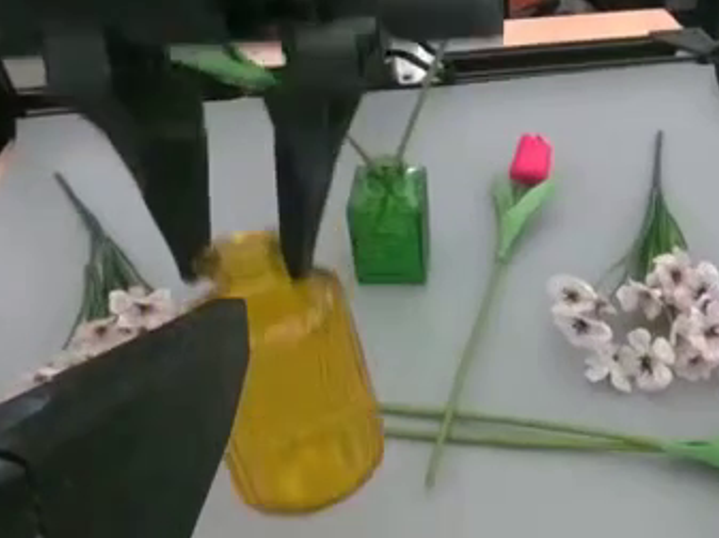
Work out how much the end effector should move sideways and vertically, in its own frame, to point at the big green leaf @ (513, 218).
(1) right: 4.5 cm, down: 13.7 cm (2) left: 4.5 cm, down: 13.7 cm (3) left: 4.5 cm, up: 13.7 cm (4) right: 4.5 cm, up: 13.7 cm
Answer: (1)
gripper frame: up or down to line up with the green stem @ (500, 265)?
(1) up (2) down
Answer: (2)
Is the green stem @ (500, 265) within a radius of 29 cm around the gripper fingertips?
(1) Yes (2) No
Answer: (2)
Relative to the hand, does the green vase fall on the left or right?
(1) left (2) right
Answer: (1)
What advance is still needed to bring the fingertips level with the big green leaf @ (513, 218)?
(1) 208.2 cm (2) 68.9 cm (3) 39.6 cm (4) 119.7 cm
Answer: (3)
